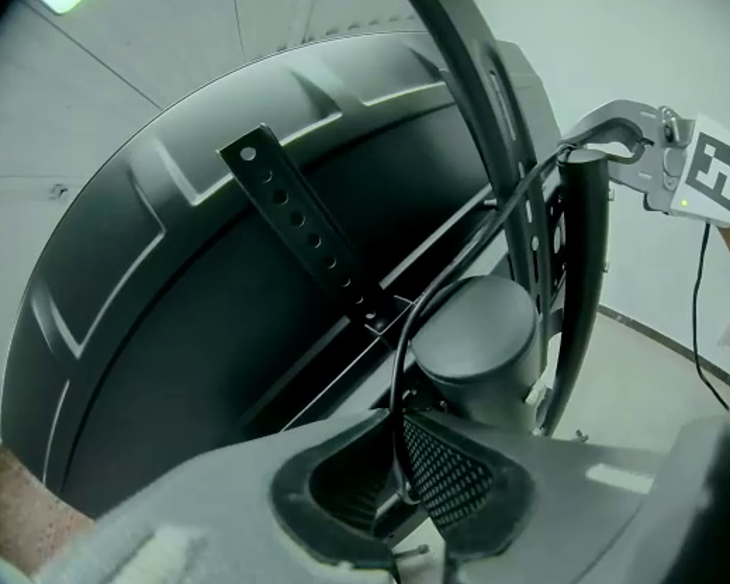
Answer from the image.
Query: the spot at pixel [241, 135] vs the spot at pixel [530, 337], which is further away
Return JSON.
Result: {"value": "spot at pixel [241, 135]"}
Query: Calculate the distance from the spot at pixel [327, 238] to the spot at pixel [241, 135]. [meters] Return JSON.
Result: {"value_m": 0.076}
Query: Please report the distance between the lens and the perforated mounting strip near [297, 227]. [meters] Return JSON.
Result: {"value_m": 0.117}
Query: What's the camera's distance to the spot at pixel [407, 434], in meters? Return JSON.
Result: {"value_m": 0.089}
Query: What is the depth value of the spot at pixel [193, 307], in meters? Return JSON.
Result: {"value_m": 0.127}
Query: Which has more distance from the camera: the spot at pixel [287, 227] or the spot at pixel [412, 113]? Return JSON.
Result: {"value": "spot at pixel [412, 113]"}
